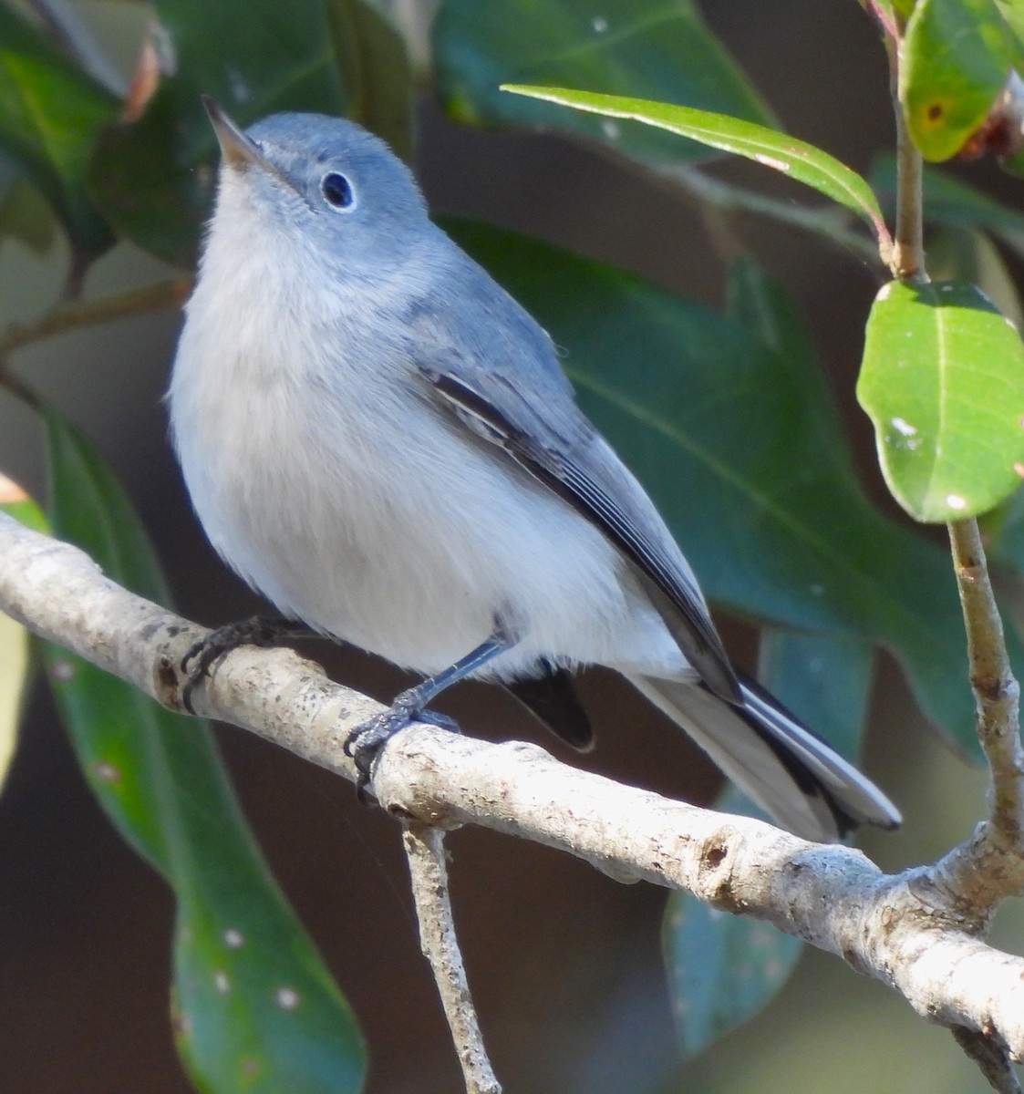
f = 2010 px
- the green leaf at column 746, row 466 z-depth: 21.0 cm
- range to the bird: 18.6 cm
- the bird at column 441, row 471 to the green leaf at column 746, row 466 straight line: 3.9 cm
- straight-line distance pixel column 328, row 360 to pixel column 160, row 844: 4.9 cm
